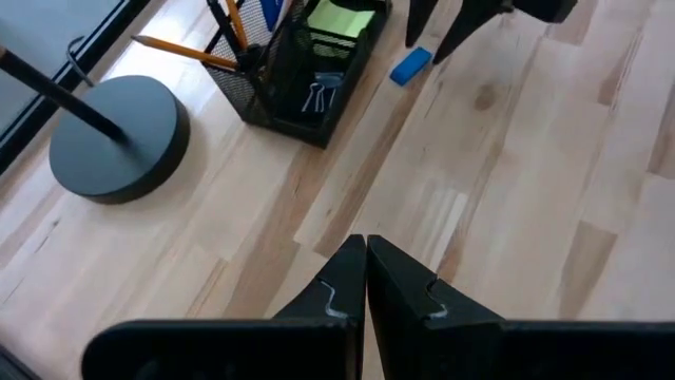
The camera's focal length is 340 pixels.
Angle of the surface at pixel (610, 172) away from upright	90°
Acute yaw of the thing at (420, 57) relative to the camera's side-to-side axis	47°
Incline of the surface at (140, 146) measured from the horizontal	1°
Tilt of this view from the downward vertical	23°
